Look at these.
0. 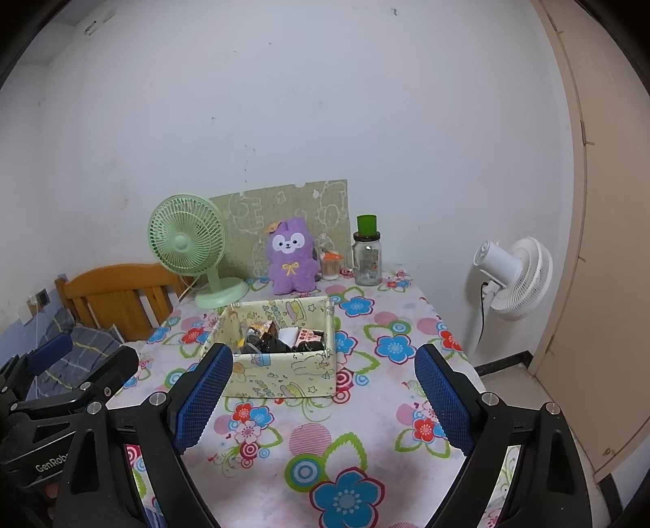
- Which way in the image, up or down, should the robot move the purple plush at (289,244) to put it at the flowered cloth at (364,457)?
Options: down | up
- down
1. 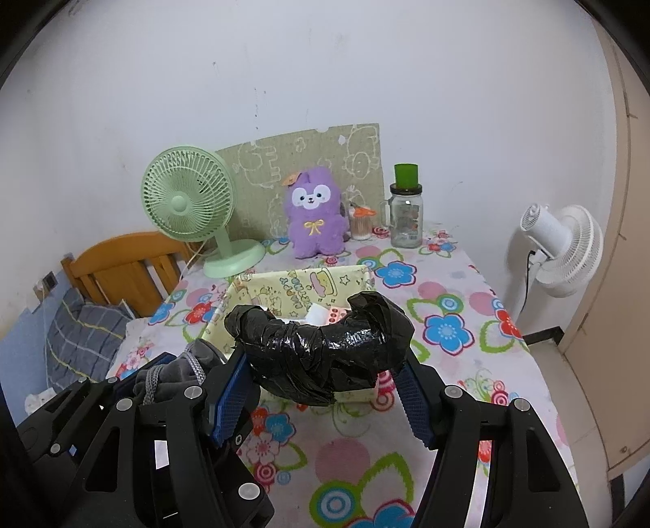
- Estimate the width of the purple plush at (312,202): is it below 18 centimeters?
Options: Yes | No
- Yes
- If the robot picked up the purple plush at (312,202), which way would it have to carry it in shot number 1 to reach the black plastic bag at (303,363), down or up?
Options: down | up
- down
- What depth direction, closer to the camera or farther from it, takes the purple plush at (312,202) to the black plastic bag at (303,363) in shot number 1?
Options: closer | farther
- closer
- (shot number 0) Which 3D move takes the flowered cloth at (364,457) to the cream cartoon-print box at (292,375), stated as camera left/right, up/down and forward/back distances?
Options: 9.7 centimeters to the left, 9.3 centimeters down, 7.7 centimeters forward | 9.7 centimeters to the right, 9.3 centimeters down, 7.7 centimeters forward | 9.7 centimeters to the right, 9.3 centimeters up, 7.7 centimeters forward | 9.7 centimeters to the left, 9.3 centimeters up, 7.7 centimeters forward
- 9.7 centimeters to the left, 9.3 centimeters up, 7.7 centimeters forward
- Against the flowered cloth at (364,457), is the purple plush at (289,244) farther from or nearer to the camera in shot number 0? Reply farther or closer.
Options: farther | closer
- farther
